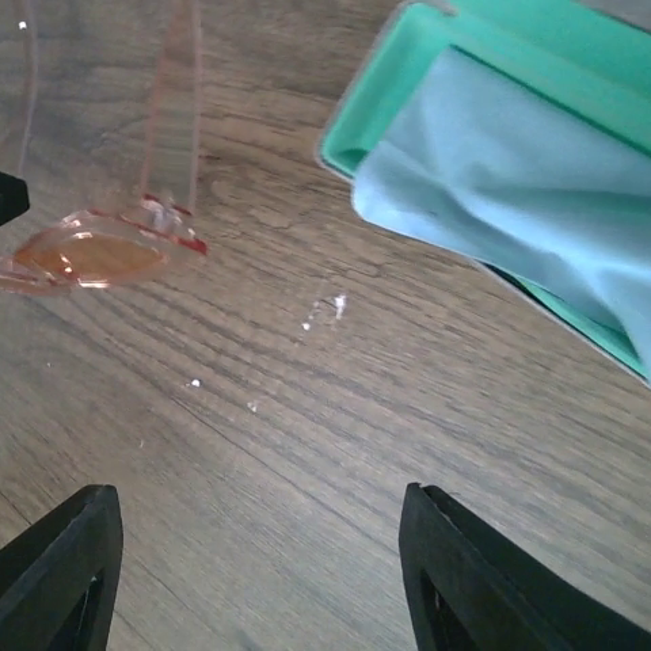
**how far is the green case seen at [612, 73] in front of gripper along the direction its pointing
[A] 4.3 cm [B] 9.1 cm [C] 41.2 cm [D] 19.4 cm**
[B] 9.1 cm

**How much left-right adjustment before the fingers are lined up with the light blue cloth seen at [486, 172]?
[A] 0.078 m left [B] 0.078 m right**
[B] 0.078 m right

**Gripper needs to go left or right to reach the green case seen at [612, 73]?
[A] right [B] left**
[A] right

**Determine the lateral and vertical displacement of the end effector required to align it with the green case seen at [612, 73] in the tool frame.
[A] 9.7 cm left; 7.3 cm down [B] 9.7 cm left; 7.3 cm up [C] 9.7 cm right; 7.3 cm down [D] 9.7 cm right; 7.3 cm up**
[D] 9.7 cm right; 7.3 cm up

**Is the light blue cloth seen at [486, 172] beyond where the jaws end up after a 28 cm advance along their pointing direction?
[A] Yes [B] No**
[B] No

